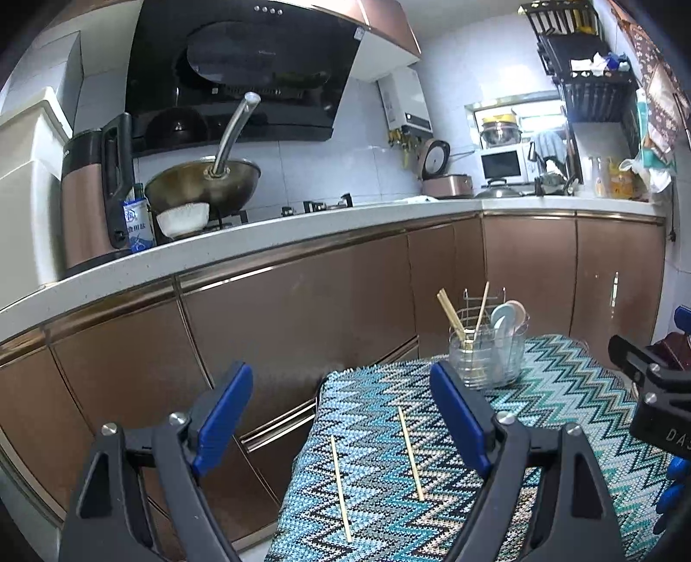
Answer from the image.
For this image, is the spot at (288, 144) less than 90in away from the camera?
yes
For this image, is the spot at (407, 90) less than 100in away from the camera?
yes
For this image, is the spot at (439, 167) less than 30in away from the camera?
no
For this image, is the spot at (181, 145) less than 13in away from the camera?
no
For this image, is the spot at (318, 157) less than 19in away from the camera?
no
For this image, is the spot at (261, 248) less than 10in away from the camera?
no
